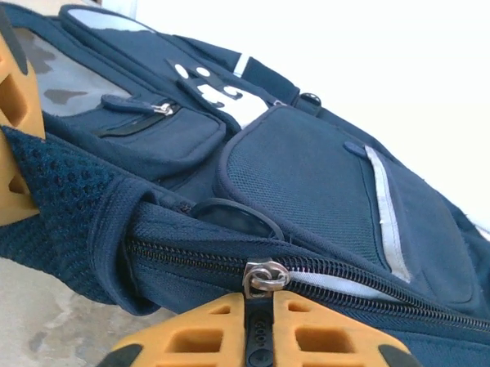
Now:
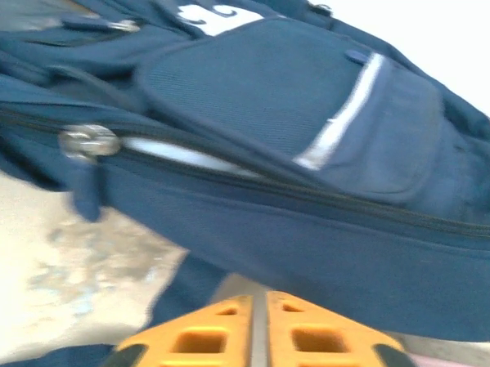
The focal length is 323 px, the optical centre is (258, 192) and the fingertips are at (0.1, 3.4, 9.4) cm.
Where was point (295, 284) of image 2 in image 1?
out of view
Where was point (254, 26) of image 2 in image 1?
[271, 114]
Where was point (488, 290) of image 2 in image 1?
out of view
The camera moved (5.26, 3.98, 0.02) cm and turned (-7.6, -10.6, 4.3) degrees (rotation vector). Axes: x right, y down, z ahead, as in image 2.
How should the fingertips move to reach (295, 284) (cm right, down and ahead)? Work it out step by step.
In image 1: out of view, so can't triangulate
Depth by eye ≈ 12.4 cm
Right of the camera = (x - centre x) × depth / focal length = (295 - 258) × 12.4 / 323 = 1.4 cm
Down from the camera = (y - centre y) × depth / focal length = (284 - 192) × 12.4 / 323 = 3.5 cm
Offset = (right, down, depth) - fingertips = (1.4, 3.5, 12.4) - (0.1, 3.4, 9.4) = (1.3, 0.1, 3.0) cm
If I closed now, would that point be between the fingertips? no
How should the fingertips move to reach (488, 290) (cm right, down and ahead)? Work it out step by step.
In image 1: out of view, so can't triangulate
Depth by eye ≈ 12.9 cm
Right of the camera = (x - centre x) × depth / focal length = (488 - 258) × 12.9 / 323 = 9.2 cm
Down from the camera = (y - centre y) × depth / focal length = (290 - 192) × 12.9 / 323 = 3.9 cm
Offset = (right, down, depth) - fingertips = (9.2, 3.9, 12.9) - (0.1, 3.4, 9.4) = (9.1, 0.5, 3.5) cm
If I closed now, would that point be between the fingertips? no
